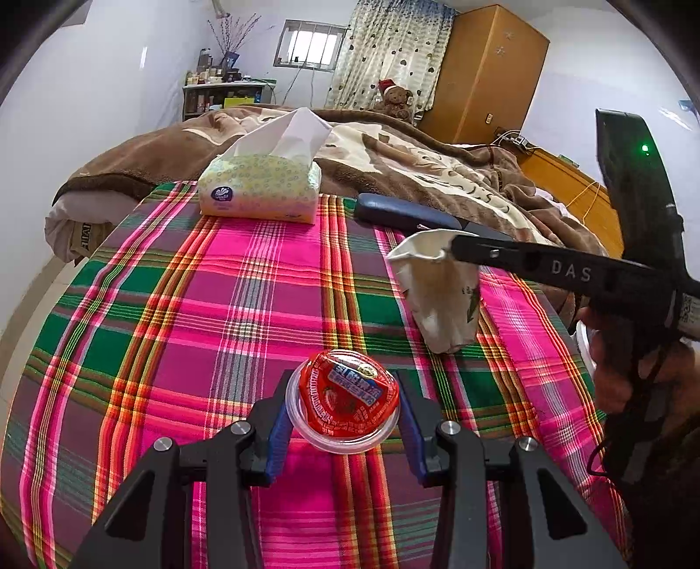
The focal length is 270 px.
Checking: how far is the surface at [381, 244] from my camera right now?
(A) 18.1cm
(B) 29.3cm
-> B
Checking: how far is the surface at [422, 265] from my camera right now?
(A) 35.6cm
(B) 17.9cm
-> B
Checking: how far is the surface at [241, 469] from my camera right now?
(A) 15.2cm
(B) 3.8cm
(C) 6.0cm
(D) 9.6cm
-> C
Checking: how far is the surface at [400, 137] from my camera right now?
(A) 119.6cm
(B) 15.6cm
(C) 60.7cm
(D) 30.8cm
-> A
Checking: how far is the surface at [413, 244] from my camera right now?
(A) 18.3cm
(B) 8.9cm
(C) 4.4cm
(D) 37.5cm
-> A
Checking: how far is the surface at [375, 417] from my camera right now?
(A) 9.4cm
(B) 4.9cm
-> A
